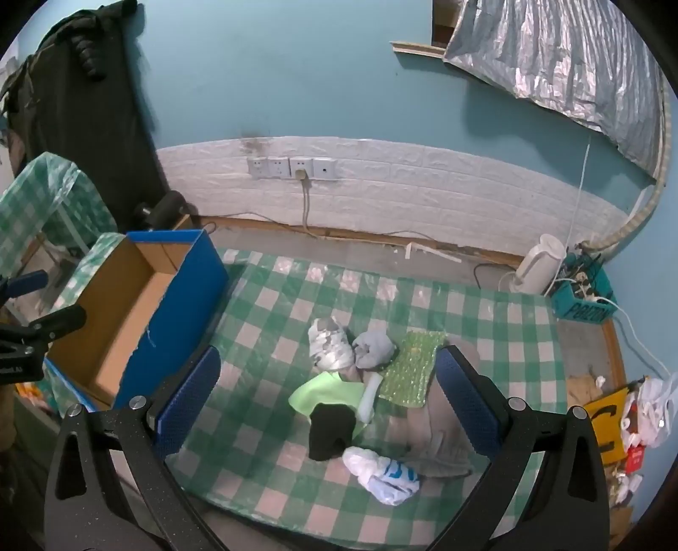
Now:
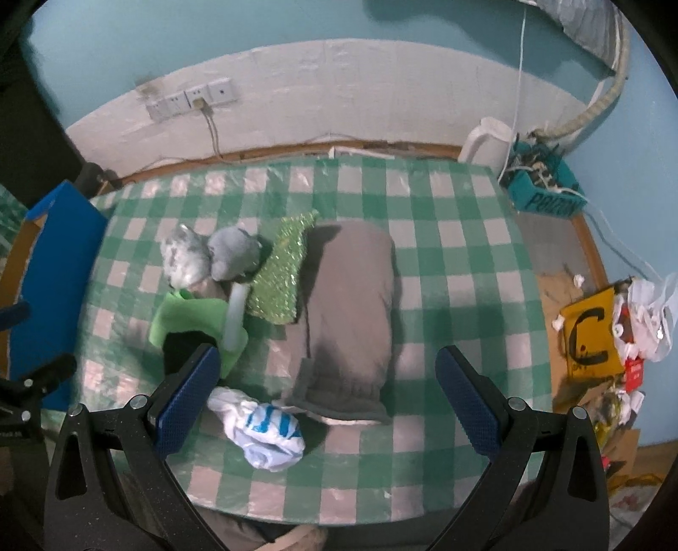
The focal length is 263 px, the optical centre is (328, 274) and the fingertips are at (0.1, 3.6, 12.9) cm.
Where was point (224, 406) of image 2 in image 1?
[365, 460]
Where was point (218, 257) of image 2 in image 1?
[371, 354]
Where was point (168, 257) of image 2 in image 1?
[320, 342]
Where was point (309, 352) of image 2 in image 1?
[432, 430]
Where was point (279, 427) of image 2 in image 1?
[408, 475]
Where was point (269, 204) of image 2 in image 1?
[396, 313]
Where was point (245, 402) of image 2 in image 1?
[381, 458]
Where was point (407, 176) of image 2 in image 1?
[493, 305]
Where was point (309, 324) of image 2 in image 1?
[429, 410]
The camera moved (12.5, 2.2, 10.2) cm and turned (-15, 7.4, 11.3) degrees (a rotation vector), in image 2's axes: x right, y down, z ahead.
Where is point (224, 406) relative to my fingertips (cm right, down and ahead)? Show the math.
In image 1: (365, 460)
Lens distortion: too large to triangulate
Depth by eye ≈ 18.4 cm
Right of the camera ≈ -8.5 cm
Down from the camera ≈ 10.8 cm
Offset = (right, down, depth) - fingertips = (-8.5, 10.8, 18.4) - (0.1, 3.6, 12.9) = (-8.6, 7.2, 5.5) cm
Between the fingers? no
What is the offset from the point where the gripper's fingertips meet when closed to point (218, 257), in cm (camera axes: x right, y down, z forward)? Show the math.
In image 1: (371, 354)
Lens distortion: too large to triangulate
Depth by eye ≈ 22.9 cm
Right of the camera ≈ -10.2 cm
Down from the camera ≈ -1.6 cm
Offset = (right, down, depth) - fingertips = (-10.2, -1.6, 22.9) - (0.1, 3.6, 12.9) = (-10.3, -5.2, 10.0) cm
Between the fingers? no
